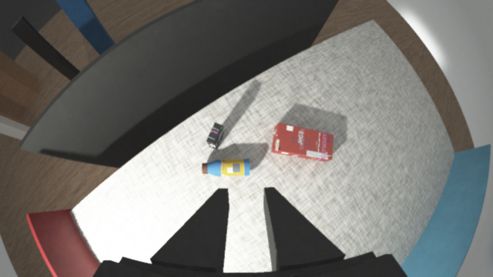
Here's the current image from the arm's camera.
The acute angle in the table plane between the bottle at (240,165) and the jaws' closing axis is 1 deg.
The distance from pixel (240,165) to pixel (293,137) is 161 mm.
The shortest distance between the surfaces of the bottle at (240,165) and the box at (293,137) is 70 mm.
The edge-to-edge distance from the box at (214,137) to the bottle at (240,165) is 29 mm.
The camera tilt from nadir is 13 deg.
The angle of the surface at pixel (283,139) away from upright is 90 deg.
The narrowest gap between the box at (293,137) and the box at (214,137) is 140 mm.
